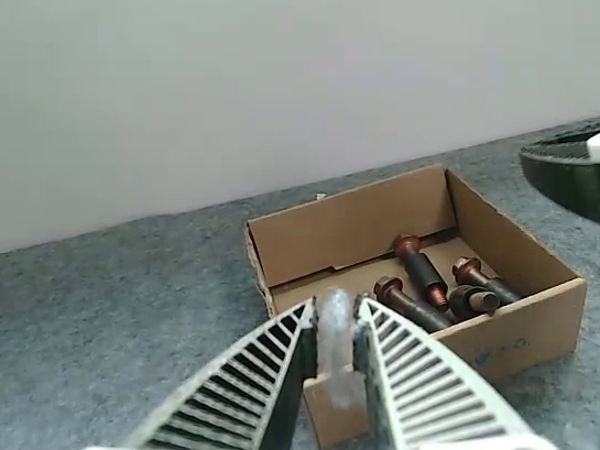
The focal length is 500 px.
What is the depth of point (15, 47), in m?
0.385
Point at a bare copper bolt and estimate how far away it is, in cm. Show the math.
Pixel: (426, 278)
Endpoints: (410, 280), (433, 266)
Apparent size = sqrt((433 - 410)^2 + (280 - 266)^2) = 27 px
Actual size ≈ 1.7 cm
Distance from the camera = focal length * actual size / apparent size = 500 * 1.7 / 27 = 31.5 cm
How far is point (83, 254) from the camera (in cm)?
44.0
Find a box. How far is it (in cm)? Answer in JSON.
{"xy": [314, 247], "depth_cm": 35.3}
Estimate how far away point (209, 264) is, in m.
0.399
